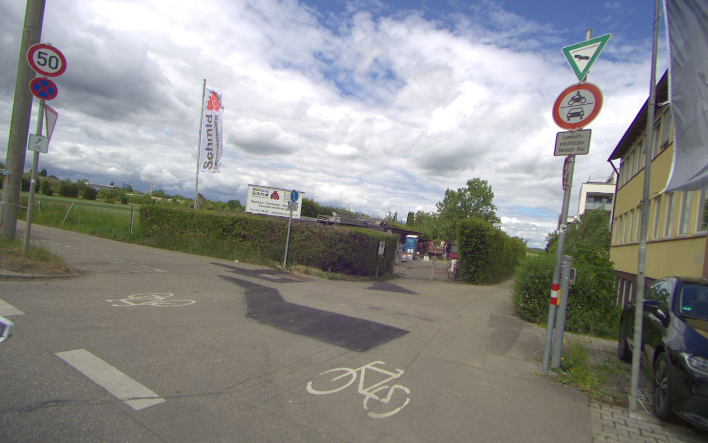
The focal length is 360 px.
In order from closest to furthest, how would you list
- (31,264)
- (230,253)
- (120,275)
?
(31,264)
(120,275)
(230,253)

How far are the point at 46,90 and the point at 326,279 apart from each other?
8.99 metres

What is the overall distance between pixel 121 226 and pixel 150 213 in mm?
6648

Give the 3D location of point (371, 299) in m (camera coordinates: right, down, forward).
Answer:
(0.42, 1.69, 9.35)

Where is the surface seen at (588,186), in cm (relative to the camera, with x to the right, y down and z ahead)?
(3528, -648, 5503)

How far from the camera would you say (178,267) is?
10724 millimetres

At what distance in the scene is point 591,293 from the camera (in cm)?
843

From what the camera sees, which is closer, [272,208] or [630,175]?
[272,208]

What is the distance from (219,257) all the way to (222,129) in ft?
21.1

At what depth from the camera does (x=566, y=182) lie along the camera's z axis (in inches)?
180

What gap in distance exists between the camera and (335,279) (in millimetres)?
13320

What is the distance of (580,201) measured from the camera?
190 feet

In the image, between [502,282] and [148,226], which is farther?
[502,282]

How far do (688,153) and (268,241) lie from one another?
1242 centimetres

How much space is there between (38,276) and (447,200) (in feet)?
162

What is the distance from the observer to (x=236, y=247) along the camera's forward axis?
48.4 ft

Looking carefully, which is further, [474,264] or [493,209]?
[493,209]

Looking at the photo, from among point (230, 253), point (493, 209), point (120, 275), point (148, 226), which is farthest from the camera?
point (493, 209)

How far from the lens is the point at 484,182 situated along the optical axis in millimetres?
50507

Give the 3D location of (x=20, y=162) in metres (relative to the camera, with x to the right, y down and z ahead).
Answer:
(-7.19, -1.43, 7.80)

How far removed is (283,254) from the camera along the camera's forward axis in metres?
13.9

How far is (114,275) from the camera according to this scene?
27.6ft

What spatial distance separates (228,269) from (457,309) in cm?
718
